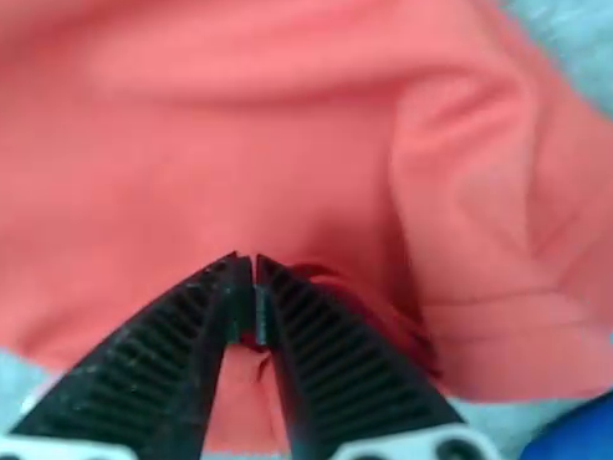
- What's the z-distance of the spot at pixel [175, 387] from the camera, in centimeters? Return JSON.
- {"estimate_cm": 9.2}
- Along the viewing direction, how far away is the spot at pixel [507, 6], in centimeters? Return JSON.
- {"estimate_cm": 12.7}
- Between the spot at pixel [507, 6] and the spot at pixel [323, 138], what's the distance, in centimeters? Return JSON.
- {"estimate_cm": 5.1}
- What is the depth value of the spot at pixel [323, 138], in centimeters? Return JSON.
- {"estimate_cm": 13.4}
